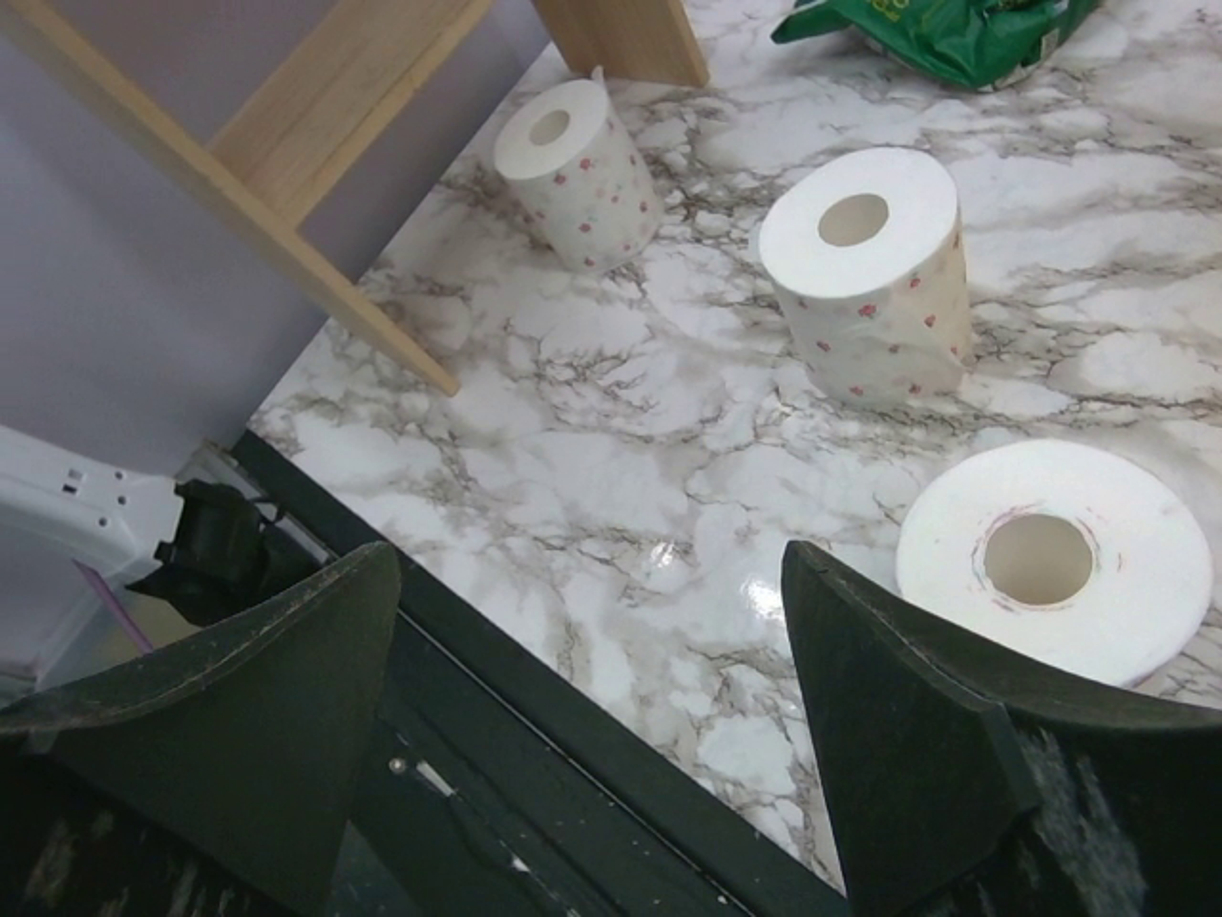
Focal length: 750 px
From where the picture was taken, the white roll located at <863, 239> is about 0.433m away.
The real-world width of the white roll located at <863, 239> is close to 0.104m.
Along its longest axis, the white roll located at <863, 239> measures 0.153m.
The direct distance between the white roll located at <863, 239> and the green snack bag located at <969, 42> works out to 0.252m.
